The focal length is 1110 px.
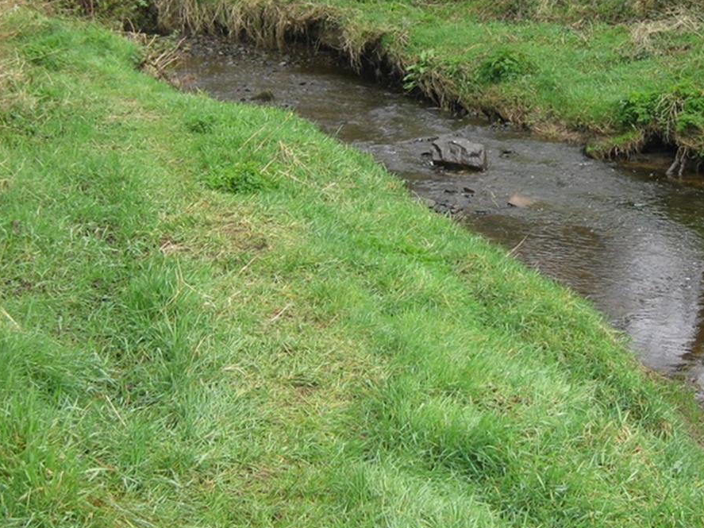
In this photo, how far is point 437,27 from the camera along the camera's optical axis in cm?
1756

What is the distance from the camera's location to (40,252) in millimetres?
6135

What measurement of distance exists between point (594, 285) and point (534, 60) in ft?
22.5

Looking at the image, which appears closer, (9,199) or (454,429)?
(454,429)

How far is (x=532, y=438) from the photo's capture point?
513 cm

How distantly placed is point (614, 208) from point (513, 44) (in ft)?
18.7

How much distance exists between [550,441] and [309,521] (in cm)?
133

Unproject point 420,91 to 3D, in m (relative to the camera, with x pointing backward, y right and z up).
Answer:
(-16.08, 1.00, 2.52)

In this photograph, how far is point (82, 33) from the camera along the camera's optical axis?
46.3 feet

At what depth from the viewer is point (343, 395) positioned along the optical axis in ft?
17.6

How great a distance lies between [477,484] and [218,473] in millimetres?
1106

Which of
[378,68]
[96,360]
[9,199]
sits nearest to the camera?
[96,360]

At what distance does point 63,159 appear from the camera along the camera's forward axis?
772cm

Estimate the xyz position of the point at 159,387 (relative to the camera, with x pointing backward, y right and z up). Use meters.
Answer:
(-5.18, -0.87, -0.56)

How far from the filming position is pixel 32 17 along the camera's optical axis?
516 inches

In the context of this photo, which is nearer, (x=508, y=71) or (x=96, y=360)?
(x=96, y=360)

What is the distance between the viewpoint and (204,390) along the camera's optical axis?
5.14 meters

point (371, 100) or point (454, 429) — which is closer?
point (454, 429)

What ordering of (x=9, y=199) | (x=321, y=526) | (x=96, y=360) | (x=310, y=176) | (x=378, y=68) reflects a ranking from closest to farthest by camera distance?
(x=321, y=526) → (x=96, y=360) → (x=9, y=199) → (x=310, y=176) → (x=378, y=68)

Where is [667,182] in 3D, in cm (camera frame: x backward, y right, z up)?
(-1208, 350, 91)

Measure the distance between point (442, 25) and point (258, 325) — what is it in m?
12.7

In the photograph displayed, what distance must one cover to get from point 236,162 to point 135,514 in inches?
192

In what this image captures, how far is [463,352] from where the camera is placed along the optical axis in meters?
5.99
